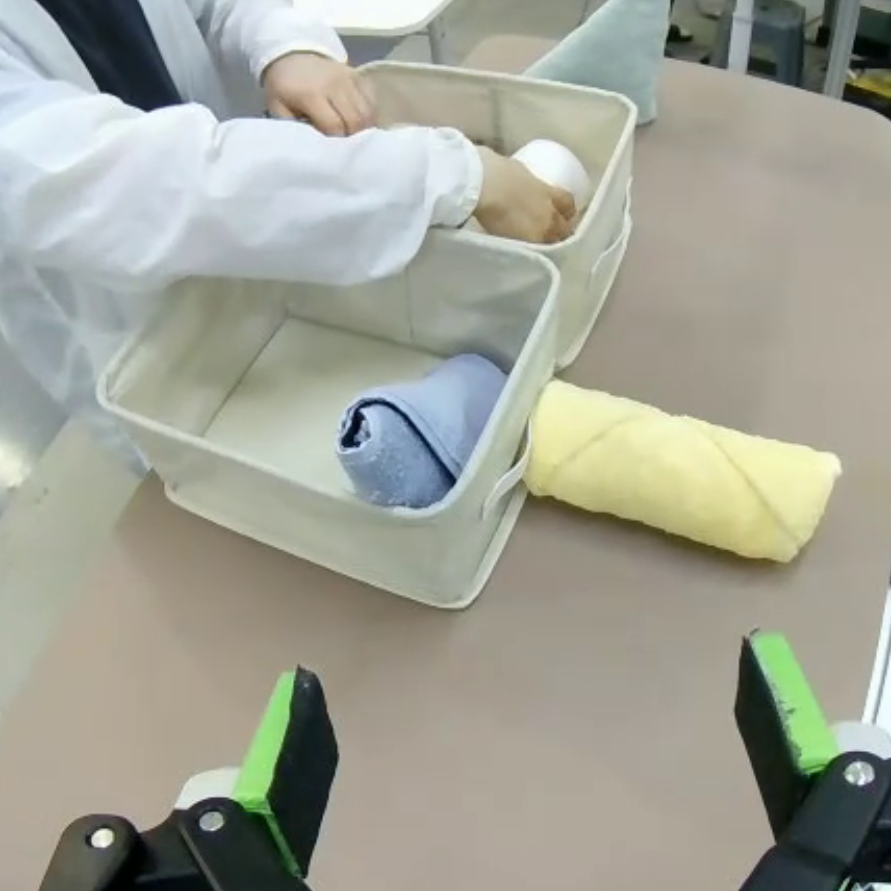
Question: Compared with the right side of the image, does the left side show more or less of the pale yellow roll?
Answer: Less

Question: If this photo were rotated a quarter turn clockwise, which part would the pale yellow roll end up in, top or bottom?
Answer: Bottom

